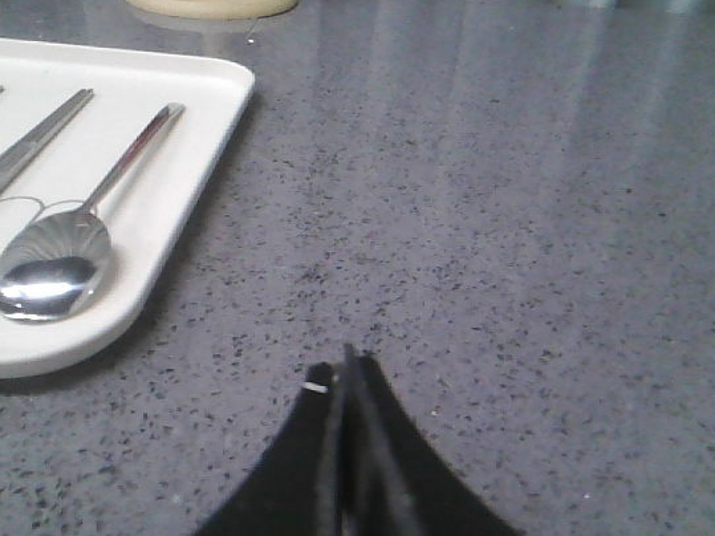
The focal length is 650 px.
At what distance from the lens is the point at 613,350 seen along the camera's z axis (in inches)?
8.78

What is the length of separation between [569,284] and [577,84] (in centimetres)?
24.3

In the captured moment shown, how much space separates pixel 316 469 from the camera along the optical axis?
0.080 metres

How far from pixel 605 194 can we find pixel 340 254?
141 mm

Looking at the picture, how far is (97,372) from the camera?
0.196 m

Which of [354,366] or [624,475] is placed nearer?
[354,366]

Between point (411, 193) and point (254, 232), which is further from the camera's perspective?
point (411, 193)

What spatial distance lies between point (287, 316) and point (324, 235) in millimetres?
54

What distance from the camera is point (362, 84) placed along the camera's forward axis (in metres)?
0.416

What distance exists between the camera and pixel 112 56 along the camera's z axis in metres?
0.390

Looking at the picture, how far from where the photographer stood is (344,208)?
0.285 meters

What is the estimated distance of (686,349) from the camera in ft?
0.744

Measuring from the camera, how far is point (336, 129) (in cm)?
35.6

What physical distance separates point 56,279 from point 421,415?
0.418 ft

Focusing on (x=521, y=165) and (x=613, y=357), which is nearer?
(x=613, y=357)

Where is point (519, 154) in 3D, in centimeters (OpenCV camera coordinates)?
(8.5, -6.0, 34.5)

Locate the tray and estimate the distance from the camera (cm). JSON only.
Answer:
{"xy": [167, 250], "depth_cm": 23.3}

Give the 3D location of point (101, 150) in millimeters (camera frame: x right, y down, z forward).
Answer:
(-124, -57, 312)
